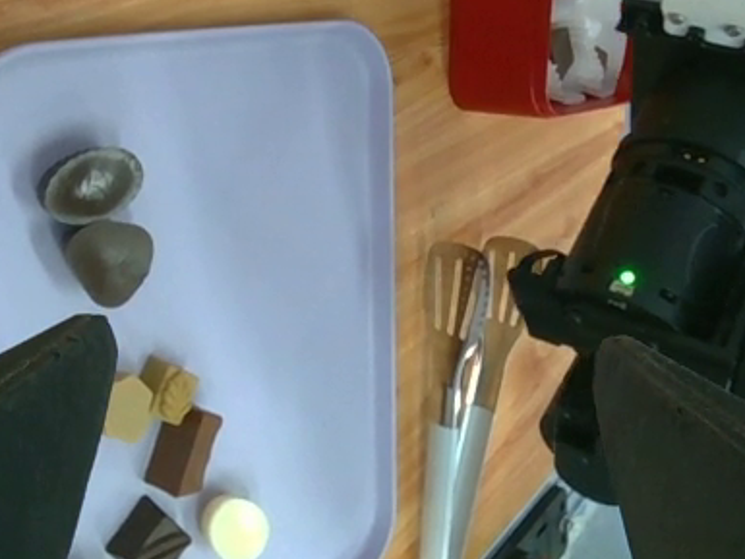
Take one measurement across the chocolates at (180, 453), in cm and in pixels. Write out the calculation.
Physical size ≈ 3.6 cm
Edges: (168, 492), (196, 408)
Size in pixels = √((196 - 168)² + (492 - 408)²) = 89 px
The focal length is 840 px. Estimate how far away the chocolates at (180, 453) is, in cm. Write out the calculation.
Distance = focal length × physical size / size in pixels = 840 × 3.6 / 89 = 34.0 cm
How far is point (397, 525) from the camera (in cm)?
51.4
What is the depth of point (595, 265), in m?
0.283
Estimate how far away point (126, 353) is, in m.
0.330
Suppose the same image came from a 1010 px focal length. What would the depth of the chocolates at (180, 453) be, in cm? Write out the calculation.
Distance = focal length × physical size / size in pixels = 1010 × 3.6 / 89 = 40.9 cm
